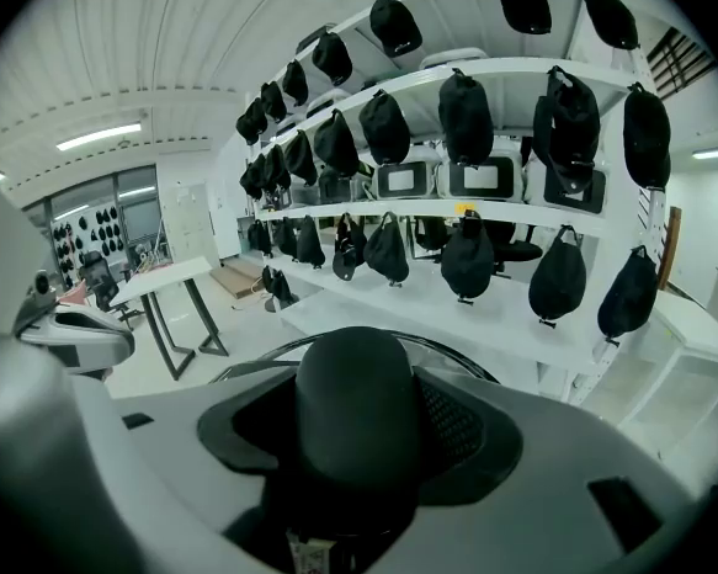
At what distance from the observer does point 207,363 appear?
121.2 centimetres

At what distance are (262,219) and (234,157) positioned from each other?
3820mm

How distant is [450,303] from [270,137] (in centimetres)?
155.8

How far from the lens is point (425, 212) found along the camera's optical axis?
0.54 m

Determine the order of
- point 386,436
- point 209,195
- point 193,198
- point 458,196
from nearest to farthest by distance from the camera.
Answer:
point 386,436 < point 458,196 < point 193,198 < point 209,195

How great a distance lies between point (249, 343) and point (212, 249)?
9.704 ft

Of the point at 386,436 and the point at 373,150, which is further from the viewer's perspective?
the point at 373,150

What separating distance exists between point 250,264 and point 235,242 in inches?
39.03

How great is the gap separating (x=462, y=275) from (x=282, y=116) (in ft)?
3.94

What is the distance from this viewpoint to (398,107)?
409 millimetres

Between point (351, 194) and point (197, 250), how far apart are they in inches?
150.21

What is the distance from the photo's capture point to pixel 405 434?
7.5 cm

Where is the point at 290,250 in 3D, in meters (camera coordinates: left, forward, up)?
(0.398, 1.022, 0.209)

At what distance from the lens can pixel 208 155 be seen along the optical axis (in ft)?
8.98

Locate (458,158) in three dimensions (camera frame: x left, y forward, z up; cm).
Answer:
(-27.7, 41.2, 35.0)

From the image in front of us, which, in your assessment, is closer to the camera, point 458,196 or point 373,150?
point 373,150

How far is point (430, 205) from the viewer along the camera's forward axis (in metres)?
0.52

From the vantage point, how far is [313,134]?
2.318ft

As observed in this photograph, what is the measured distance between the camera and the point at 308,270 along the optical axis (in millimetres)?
1105

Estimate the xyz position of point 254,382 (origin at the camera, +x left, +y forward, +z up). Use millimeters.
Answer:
(51, 79, -48)

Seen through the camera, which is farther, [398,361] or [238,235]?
[238,235]

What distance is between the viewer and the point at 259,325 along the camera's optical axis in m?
1.71

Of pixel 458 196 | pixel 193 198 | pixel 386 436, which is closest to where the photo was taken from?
pixel 386 436
